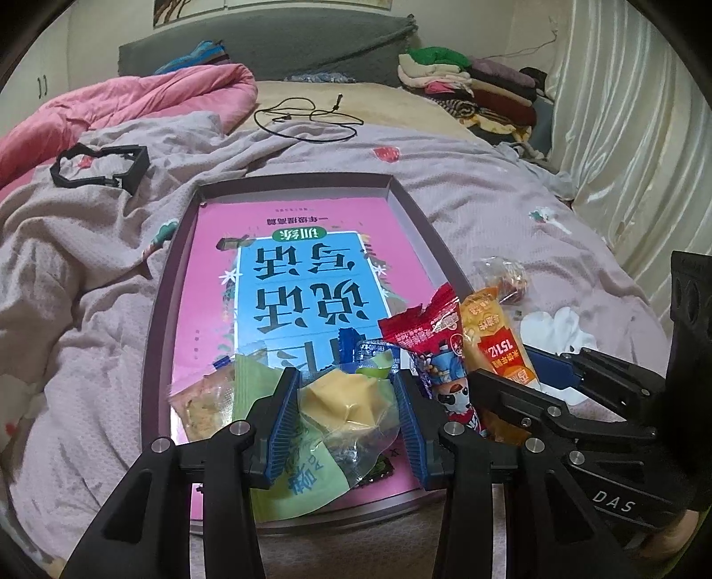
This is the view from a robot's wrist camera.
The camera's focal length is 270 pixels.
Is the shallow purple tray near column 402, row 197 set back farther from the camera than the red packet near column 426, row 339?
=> yes
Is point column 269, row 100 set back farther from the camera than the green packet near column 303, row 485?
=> yes
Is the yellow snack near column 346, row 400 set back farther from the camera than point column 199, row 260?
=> no
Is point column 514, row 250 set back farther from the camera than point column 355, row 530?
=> yes
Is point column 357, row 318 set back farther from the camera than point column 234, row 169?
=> no
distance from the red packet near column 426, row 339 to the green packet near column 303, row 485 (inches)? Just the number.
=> 3.2
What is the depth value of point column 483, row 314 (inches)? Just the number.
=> 5.3
